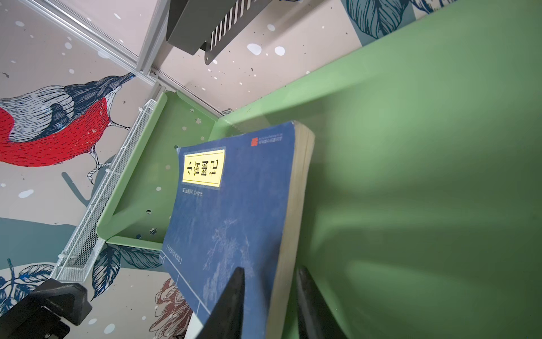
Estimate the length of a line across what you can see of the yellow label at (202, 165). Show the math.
Actual span ≈ 3.2 cm
Edges: (201, 184), (204, 151)
Span in the image = √((204 − 201)² + (184 − 151)²) = 33 px
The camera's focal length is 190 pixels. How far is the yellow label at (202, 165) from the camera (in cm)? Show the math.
Distance from the camera = focal length × actual span ÷ span in the image = 190 × 3.2 ÷ 33 = 18.4 cm
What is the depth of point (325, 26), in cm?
35.6
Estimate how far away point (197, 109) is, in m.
0.294
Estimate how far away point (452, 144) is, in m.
0.085
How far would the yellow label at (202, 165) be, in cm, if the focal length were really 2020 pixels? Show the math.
Distance from the camera = focal length × actual span ÷ span in the image = 2020 × 3.2 ÷ 33 = 195.9 cm
